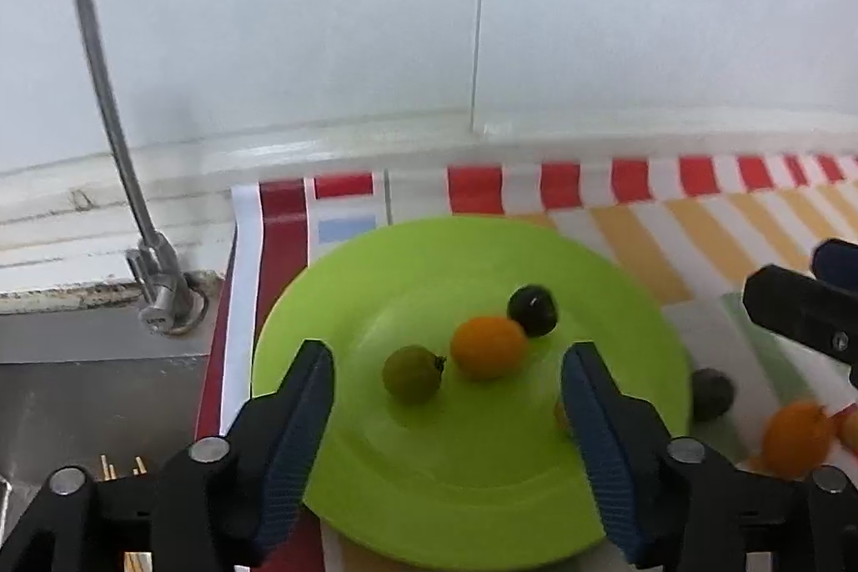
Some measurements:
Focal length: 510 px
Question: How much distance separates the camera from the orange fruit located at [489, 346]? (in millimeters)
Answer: ~239 mm

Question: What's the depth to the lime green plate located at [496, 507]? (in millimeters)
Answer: ~191 mm

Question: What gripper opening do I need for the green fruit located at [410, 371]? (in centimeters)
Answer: ~2.8 cm

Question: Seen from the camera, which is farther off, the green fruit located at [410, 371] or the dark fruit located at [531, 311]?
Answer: The dark fruit

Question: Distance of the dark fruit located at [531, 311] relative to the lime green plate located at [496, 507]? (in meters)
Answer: ~0.105 m

